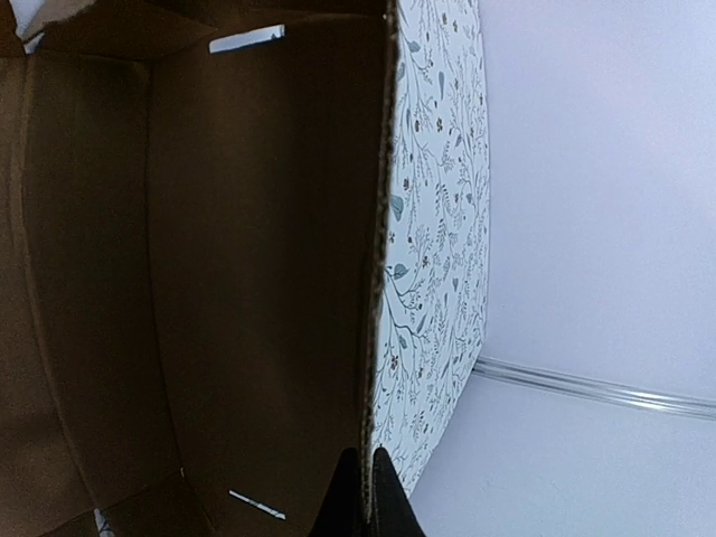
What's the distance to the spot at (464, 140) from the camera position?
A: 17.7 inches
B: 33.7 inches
A

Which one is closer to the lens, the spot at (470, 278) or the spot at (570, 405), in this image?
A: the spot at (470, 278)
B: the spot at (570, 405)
A

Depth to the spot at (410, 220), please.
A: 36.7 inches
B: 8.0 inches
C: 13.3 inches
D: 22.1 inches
C

